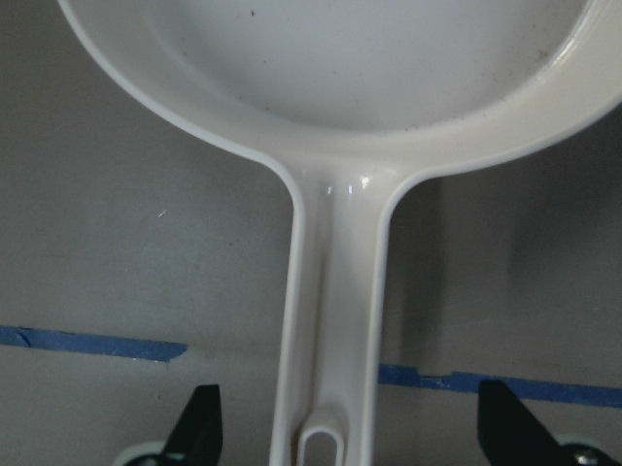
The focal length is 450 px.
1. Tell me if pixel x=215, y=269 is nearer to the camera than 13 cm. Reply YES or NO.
NO.
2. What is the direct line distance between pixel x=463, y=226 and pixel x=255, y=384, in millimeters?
123 mm.
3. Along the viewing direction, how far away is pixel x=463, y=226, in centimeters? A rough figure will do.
20 cm.
